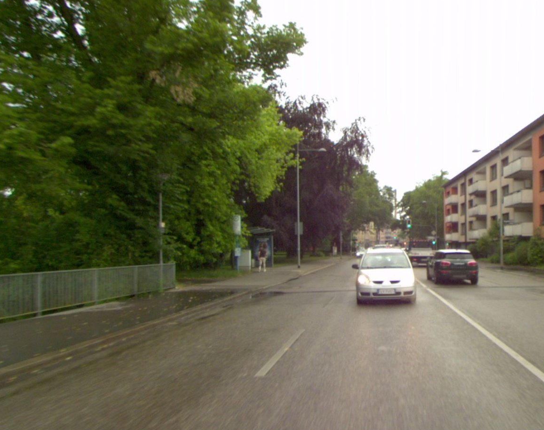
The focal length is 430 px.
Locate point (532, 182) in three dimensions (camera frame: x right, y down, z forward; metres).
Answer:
(22.95, -3.06, 34.17)

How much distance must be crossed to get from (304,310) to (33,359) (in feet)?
20.7

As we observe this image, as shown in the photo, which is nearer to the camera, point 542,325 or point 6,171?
point 542,325

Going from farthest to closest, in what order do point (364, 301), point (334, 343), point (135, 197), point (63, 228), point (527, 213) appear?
point (527, 213) > point (63, 228) > point (135, 197) > point (364, 301) > point (334, 343)

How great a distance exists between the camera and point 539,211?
101ft

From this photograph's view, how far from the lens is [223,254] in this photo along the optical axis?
88.5 ft

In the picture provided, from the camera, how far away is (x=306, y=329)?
29.4ft

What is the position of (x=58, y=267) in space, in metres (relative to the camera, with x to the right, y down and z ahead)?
(-7.02, 1.89, 17.07)

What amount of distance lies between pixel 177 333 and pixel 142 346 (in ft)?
3.87

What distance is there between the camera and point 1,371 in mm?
6917

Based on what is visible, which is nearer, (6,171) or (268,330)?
(268,330)

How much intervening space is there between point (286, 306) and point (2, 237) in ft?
35.8

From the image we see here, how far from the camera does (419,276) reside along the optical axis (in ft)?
75.7

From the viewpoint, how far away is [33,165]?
1188 centimetres

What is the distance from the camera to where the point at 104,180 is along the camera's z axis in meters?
16.3

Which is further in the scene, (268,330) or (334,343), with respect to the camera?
(268,330)

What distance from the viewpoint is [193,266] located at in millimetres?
26524

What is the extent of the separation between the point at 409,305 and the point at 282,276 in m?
14.5

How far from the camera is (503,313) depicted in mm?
9305

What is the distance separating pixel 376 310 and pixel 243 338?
412 centimetres

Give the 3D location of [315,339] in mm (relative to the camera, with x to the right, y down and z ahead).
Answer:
(824, 2281, 7807)

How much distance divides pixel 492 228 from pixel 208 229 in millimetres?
32755

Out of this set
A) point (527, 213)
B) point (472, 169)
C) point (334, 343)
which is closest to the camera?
point (334, 343)
